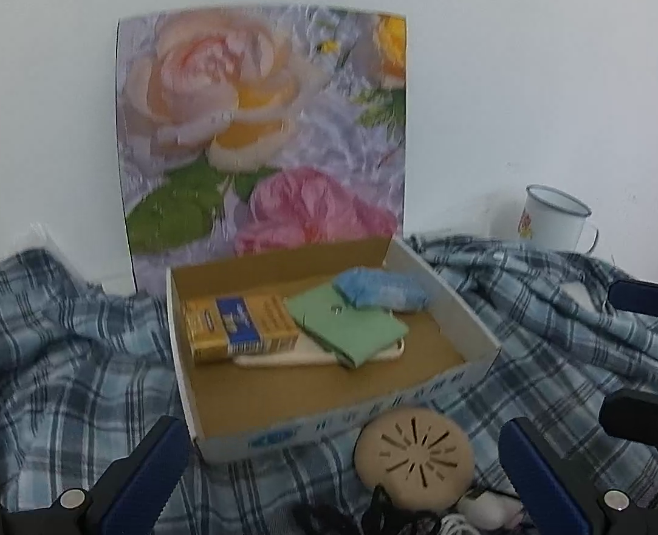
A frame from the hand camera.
(1) Straight-line distance, the enamel mug at pixel (555, 220) to the round beige vented disc at pixel (414, 458)? I need it in millimeters. Format: JSON
Solution: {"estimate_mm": 392}
(2) Is the enamel mug at pixel (555, 220) nearer to the camera than the round beige vented disc at pixel (414, 458), or the other way round? Format: JSON
Solution: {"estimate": "round beige vented disc"}
(3) the floral panel at pixel (259, 132) vs the open cardboard box at pixel (345, 423), which is further away
Format: JSON
Solution: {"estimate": "floral panel"}
(4) Is the green pouch at pixel (345, 326) more remote from the camera than the point at (474, 472)? Format: JSON
Solution: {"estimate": true}
(5) Estimate depth: the blue tissue pack at pixel (381, 290). I need it in millimeters. Format: JSON
Solution: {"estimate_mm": 322}
(6) How much more distant than the blue plaid shirt at pixel (41, 387) is the point at (514, 31)? I need it in millimeters. Format: JSON
Solution: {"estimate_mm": 186}
(7) Looking at this photo, what's the depth of the point at (174, 117)? I need it in millimeters. Format: JSON
Solution: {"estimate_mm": 313}
(8) Please verify whether the lens is less than 700mm from the point at (89, 104). Format: JSON
Solution: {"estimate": true}
